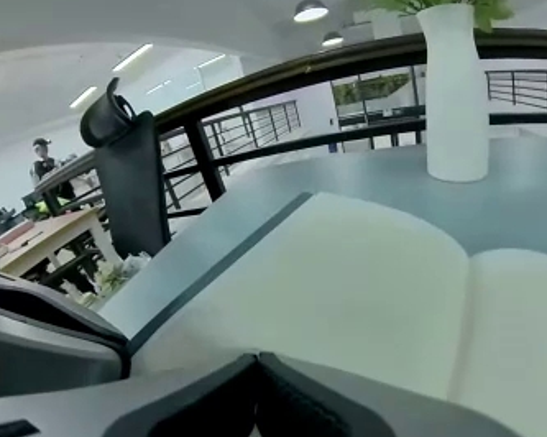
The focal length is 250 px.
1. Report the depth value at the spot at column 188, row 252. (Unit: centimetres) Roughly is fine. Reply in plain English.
The spot at column 188, row 252 lies at roughly 33 centimetres from the camera.
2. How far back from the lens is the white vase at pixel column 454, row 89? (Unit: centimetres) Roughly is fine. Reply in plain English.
Relative to the camera, the white vase at pixel column 454, row 89 sits at a depth of 27 centimetres.
